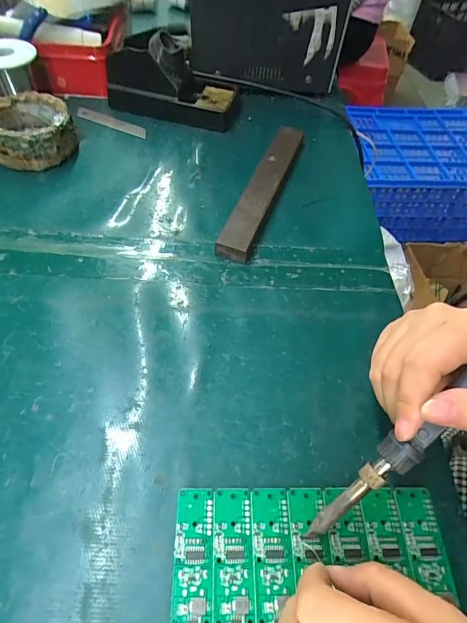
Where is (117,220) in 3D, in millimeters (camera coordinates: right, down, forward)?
(-110, -86, 360)

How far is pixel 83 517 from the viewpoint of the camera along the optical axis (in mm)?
221

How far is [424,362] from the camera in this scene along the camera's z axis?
0.613 feet

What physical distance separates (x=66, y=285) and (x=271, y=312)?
171 mm

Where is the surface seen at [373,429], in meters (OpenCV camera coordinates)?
(0.097, 0.082, 0.262)

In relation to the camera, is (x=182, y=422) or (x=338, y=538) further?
(x=182, y=422)

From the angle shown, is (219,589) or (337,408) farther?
(337,408)

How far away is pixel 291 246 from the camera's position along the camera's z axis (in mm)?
358

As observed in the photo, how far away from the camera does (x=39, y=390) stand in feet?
0.861

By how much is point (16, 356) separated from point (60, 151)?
0.756 ft

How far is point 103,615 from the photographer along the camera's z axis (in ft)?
0.646

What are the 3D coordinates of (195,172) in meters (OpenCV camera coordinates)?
(-0.041, -0.150, 0.406)

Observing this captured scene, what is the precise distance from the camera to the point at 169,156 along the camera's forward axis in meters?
0.421

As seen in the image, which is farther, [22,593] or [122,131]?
[122,131]

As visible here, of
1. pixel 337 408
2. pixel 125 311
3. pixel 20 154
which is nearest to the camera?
pixel 337 408

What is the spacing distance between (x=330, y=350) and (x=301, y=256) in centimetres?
10.0

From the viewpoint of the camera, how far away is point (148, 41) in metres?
0.412

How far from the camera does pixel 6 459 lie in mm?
236

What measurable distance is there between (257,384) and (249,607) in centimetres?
12.9

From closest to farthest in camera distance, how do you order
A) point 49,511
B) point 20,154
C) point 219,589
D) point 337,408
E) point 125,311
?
point 219,589, point 49,511, point 337,408, point 125,311, point 20,154

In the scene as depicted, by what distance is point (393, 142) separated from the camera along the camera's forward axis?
1079 mm

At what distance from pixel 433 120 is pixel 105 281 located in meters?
1.247

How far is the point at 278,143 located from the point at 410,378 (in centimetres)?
32.0
